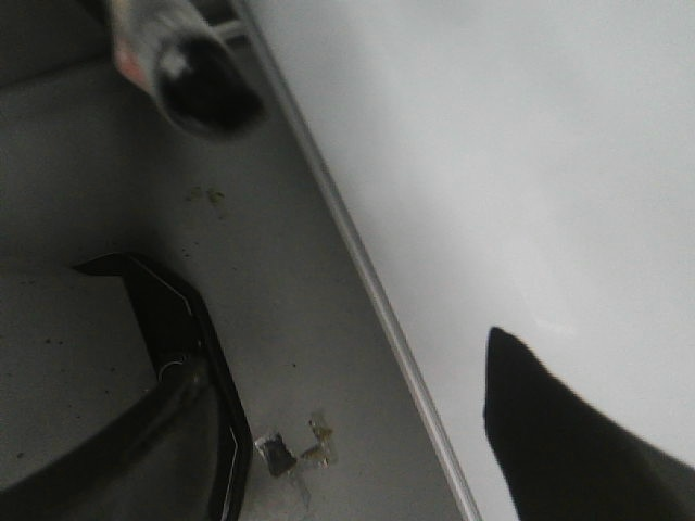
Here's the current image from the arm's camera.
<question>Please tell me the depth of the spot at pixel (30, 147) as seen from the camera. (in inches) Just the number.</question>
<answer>45.5</answer>
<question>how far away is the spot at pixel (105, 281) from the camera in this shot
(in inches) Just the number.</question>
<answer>33.1</answer>
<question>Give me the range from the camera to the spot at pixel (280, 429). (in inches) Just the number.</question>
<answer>41.2</answer>
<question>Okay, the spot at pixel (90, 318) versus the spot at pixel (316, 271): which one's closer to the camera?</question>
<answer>spot at pixel (90, 318)</answer>
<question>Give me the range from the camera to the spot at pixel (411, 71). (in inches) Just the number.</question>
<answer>14.4</answer>
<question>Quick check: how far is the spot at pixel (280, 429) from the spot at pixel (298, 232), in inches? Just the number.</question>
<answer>15.9</answer>
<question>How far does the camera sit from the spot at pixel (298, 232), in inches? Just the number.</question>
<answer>45.7</answer>
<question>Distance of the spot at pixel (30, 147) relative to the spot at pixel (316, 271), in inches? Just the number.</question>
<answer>26.3</answer>
